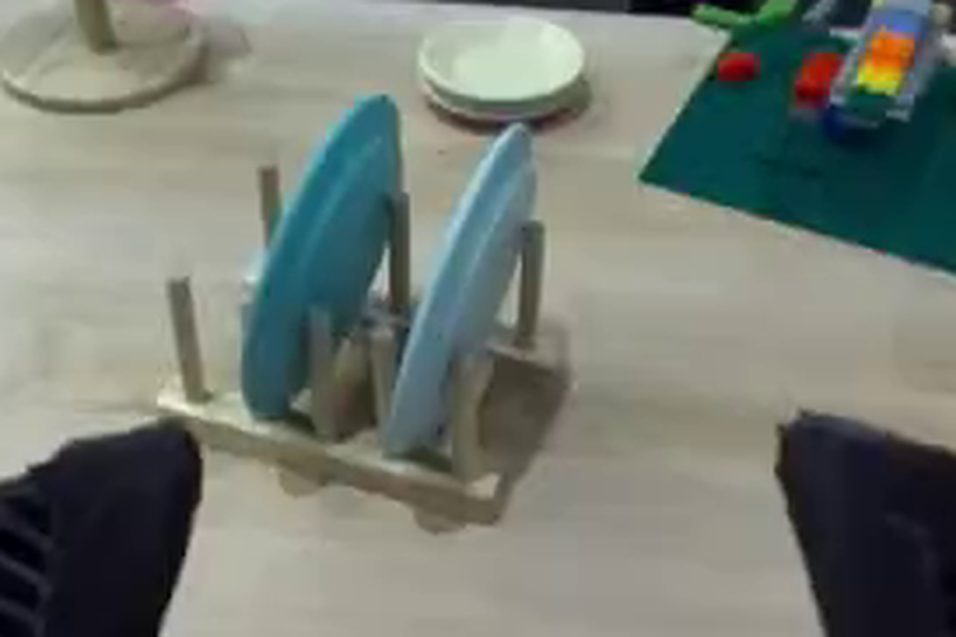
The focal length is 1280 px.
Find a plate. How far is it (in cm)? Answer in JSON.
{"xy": [478, 253], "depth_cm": 37.5}
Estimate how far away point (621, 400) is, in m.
0.48
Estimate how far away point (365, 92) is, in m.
0.62
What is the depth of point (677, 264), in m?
0.54
